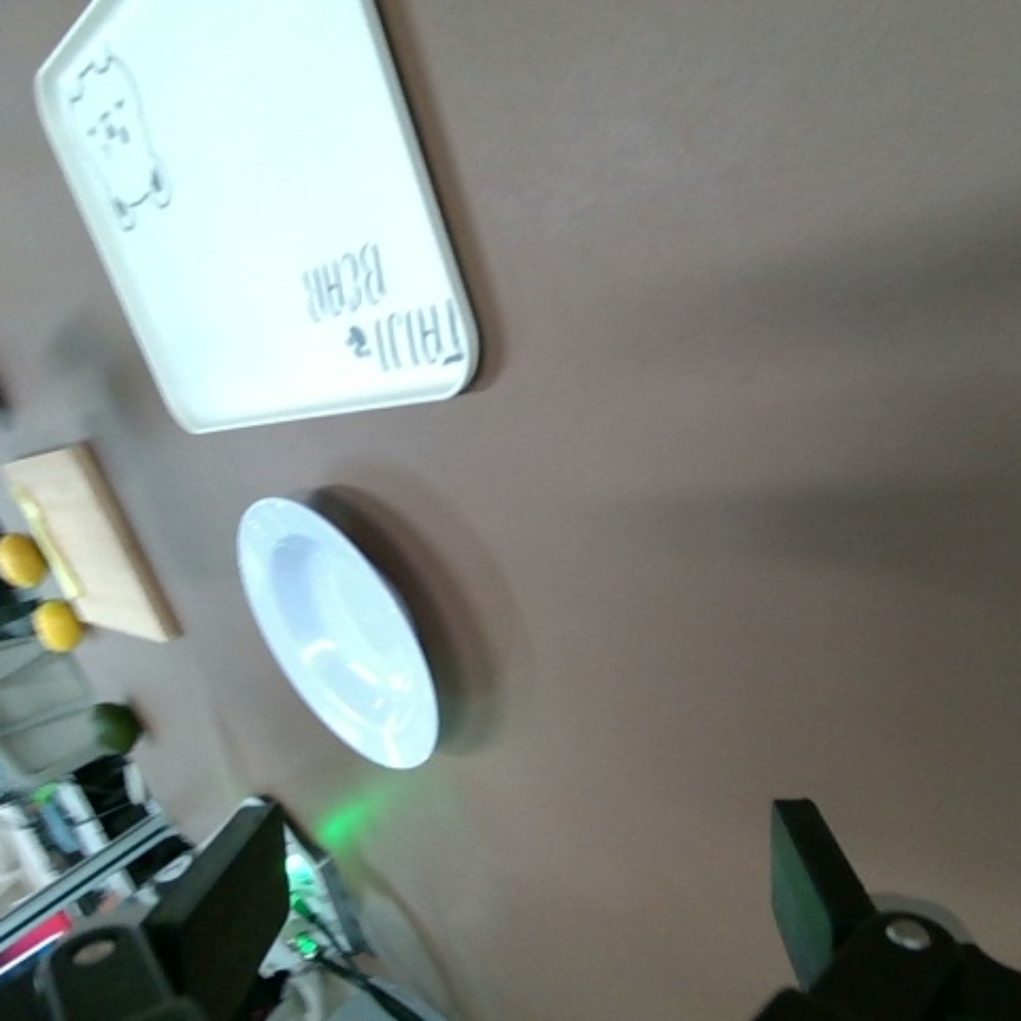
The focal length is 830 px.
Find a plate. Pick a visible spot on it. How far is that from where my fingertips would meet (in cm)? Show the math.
Where the fingertips would meet: pixel (531, 813), depth ≈ 16.4 cm
Plate: pixel (337, 630), depth ≈ 63.3 cm
Forward = object depth - fingertip depth = 63.3 - 16.4 = 46.9 cm
Right of the fingertips ≈ -18.1 cm
Down from the fingertips ≈ 3.0 cm
Straight-line distance = √(forward² + right² + down²) = √(46.9² + (-18.1)² + 3.0²) = 50.4 cm
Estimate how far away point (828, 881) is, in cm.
11.9
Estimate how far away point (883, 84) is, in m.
0.25
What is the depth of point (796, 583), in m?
0.34
